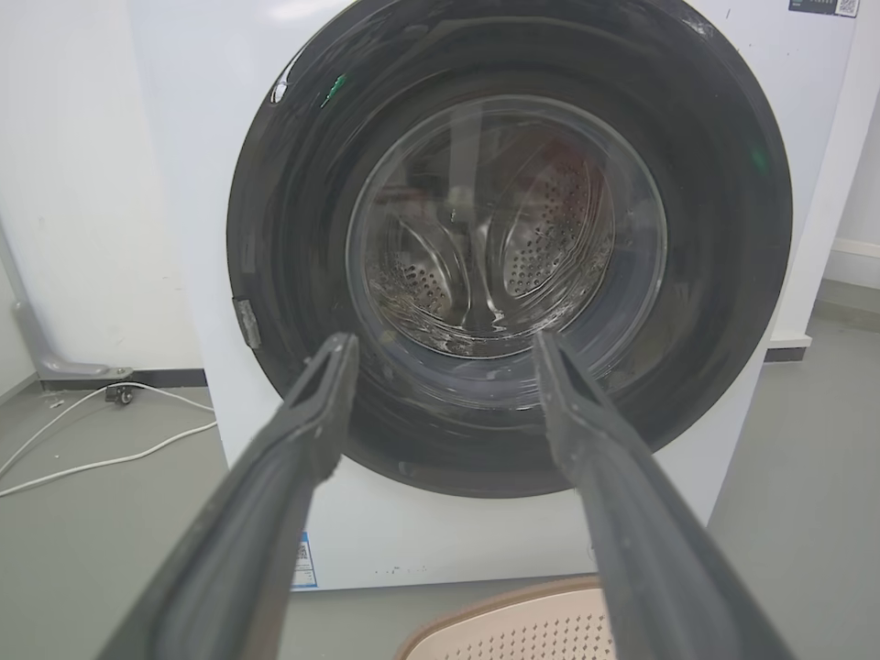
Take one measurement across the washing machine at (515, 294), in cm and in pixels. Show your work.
True size ≈ 55.1 cm
Edges: (189, 294), (778, 294)
Apparent size = 778 - 189 = 589 px
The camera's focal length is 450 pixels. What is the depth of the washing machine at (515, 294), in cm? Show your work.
Distance from the camera = focal length · true size / apparent size = 450 · 55.1 / 589 = 42.1 cm
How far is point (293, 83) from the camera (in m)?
0.340
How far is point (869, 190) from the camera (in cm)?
140.6
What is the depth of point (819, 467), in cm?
86.2
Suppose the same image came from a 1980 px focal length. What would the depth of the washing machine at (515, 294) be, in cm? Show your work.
Distance from the camera = focal length · true size / apparent size = 1980 · 55.1 / 589 = 185.2 cm
